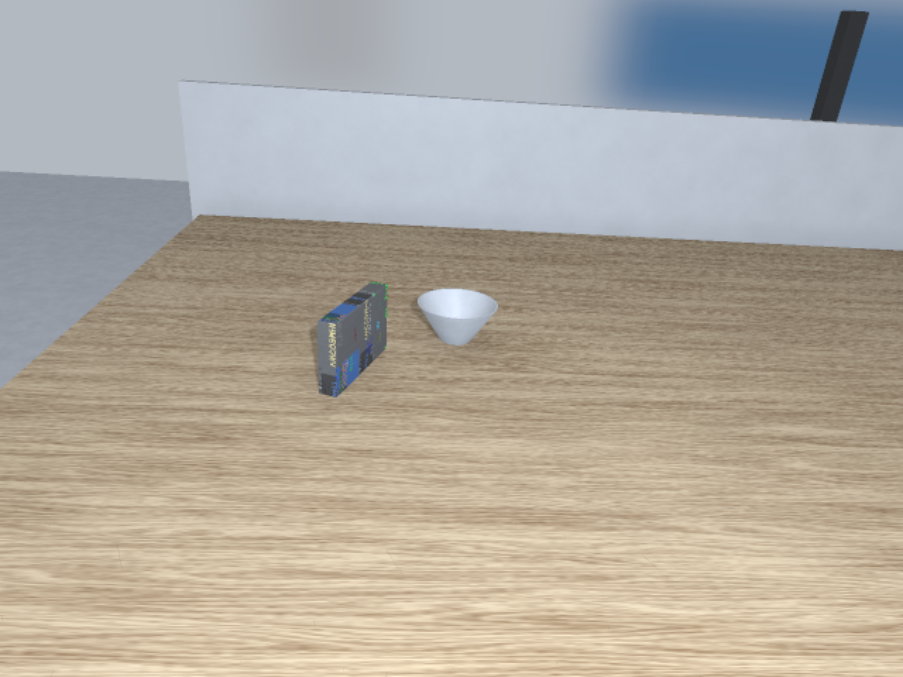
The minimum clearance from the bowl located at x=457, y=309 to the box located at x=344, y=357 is 3.7 centimetres.
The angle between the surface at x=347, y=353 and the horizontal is 90°.
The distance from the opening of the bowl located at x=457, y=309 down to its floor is 3.5 centimetres.
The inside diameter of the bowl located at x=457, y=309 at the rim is 8.1 centimetres.
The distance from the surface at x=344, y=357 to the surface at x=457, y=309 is 18.3 centimetres.
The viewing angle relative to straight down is 65°.
